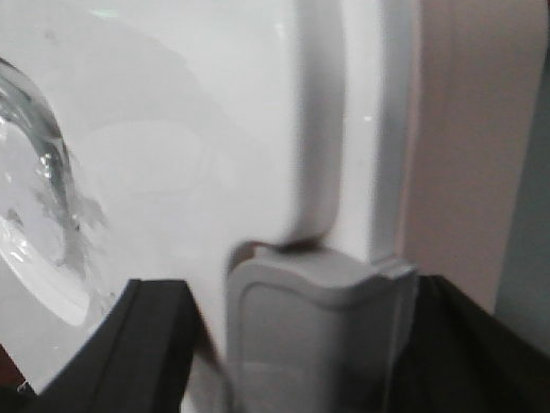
**Range to the surface at column 133, row 316, in inches?**
around 3.9 inches

**distance the surface at column 388, row 194 and the surface at column 59, row 53
Report lengths in inches.**
around 3.7 inches

**How far back from the lens is the surface at column 422, row 309, in inches?**
around 3.9 inches

**Is the surface at column 279, row 199 farther from the camera than the surface at column 59, row 53, or is it the other way around?**
the surface at column 59, row 53

**Report the depth value at the surface at column 388, row 194. Report lengths in inches.**
around 3.6 inches

